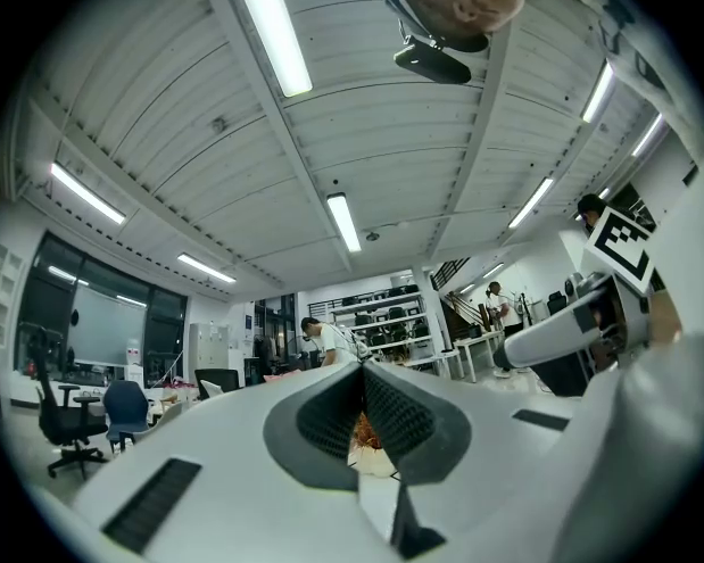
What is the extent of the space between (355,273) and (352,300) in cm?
70.6

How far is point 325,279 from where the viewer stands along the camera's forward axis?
13.008ft

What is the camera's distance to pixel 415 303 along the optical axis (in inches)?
139.65

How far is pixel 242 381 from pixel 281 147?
16.202ft

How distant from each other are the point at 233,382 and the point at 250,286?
9.420ft

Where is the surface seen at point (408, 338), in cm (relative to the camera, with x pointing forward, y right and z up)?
(306.7, 106.9, -108.0)

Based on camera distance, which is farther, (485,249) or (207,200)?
(485,249)

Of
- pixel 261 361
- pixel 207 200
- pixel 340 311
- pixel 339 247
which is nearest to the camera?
pixel 207 200

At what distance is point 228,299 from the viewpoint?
3831 mm

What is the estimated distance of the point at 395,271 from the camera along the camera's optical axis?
12.579ft

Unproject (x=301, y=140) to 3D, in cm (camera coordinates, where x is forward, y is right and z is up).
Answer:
(128.7, -47.1, 130.9)

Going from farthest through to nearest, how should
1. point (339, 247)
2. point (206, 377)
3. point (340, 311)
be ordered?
point (340, 311), point (339, 247), point (206, 377)

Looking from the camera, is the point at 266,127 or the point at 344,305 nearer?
the point at 266,127

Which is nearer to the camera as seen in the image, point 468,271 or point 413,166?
point 413,166

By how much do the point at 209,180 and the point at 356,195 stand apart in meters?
1.736

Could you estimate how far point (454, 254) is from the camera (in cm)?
365.6

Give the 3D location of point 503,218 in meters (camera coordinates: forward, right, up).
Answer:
(2.732, 3.137, 1.286)

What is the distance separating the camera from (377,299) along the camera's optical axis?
344.7 centimetres

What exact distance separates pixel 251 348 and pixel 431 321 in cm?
457.7

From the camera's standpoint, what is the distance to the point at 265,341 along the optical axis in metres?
4.440

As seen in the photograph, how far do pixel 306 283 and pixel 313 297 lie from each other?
78.2 centimetres

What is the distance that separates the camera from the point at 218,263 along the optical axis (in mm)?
2841

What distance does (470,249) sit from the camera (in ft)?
11.819
